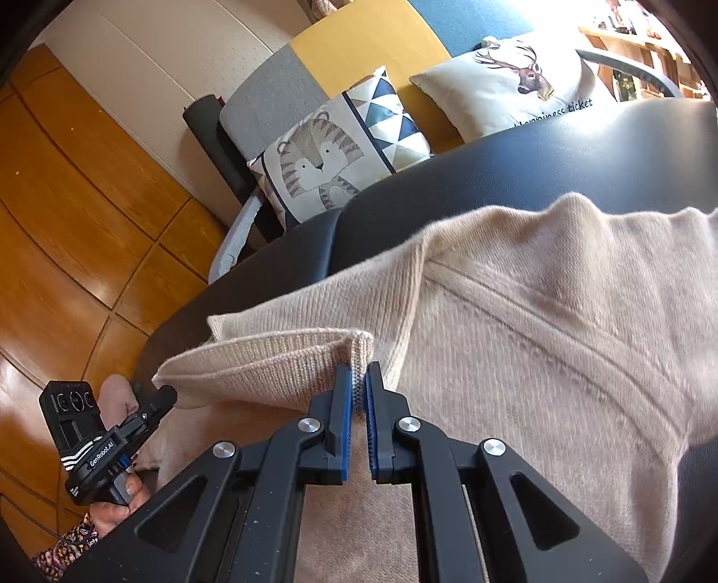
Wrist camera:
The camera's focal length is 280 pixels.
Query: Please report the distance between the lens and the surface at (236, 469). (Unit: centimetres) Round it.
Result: 6 centimetres
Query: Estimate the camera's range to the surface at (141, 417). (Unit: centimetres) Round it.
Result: 18 centimetres
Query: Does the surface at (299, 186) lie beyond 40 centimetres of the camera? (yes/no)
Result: Yes
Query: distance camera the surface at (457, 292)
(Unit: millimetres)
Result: 164 millimetres
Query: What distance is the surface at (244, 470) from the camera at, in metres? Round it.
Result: 0.06 metres
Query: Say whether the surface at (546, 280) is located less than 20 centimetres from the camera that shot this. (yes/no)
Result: Yes
